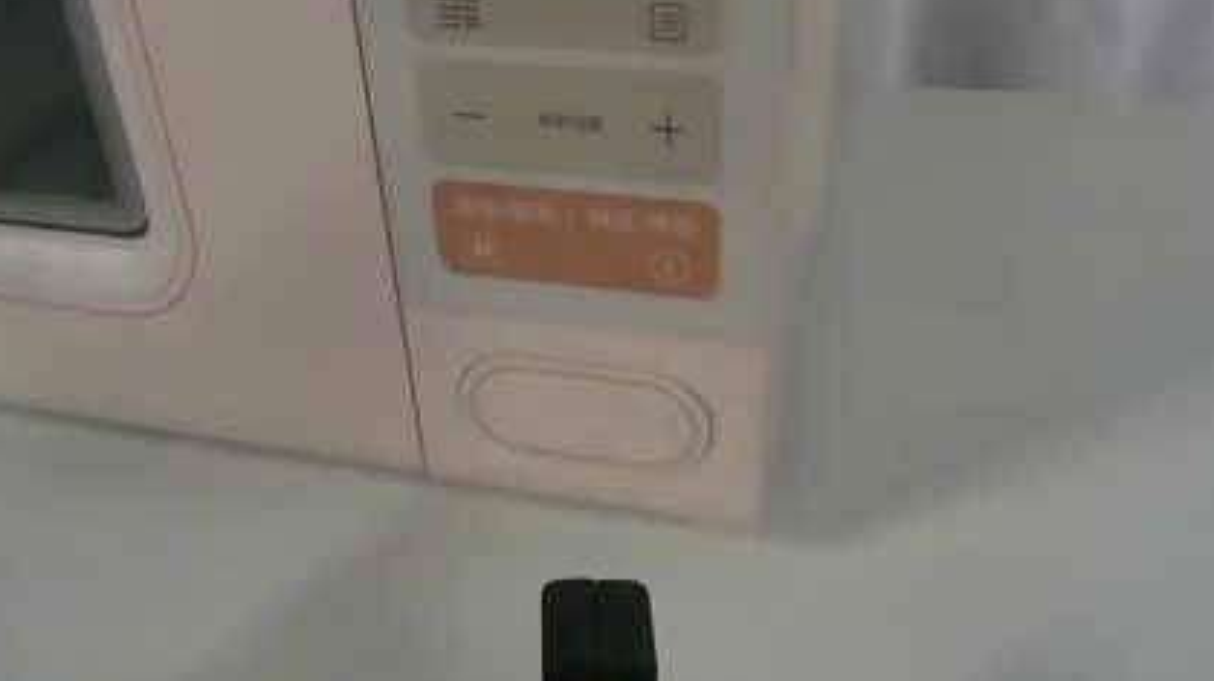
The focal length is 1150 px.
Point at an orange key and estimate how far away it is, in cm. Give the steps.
Pixel: (583, 241)
Endpoints: (435, 224), (723, 253)
Span in the image = sqrt((723 - 435)^2 + (253 - 224)^2) = 289 px
Real span: about 6.0 cm
Distance = focal length * real span / span in the image = 1150 * 6.0 / 289 = 23.9 cm
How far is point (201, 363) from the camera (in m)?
0.28
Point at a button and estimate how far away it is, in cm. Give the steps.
Pixel: (589, 415)
Endpoints: (458, 391), (713, 434)
Span in the image = sqrt((713 - 458)^2 + (434 - 391)^2) = 259 px
Real span: about 5.8 cm
Distance = focal length * real span / span in the image = 1150 * 5.8 / 259 = 25.8 cm
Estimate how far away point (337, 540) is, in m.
0.28
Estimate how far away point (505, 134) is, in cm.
22.2
